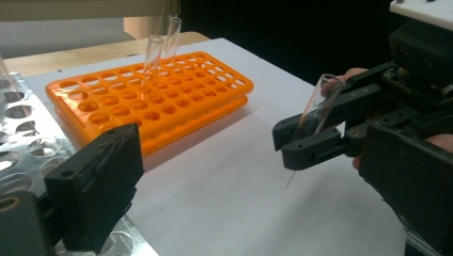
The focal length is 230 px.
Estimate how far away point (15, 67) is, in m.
0.367
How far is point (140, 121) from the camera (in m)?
0.241
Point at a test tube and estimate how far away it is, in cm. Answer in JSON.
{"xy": [329, 88], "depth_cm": 14.0}
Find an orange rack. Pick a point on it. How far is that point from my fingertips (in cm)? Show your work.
Where the fingertips would meet: pixel (246, 132), depth ≈ 11.2 cm
Orange rack: pixel (103, 99), depth ≈ 25.3 cm
Forward = object depth - fingertip depth = 25.3 - 11.2 = 14.1 cm
Right of the fingertips ≈ -14.5 cm
Down from the fingertips ≈ -3.3 cm
Straight-line distance = √(forward² + right² + down²) = √(14.1² + (-14.5)² + (-3.3)²) = 20.5 cm
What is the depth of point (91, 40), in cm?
189.0
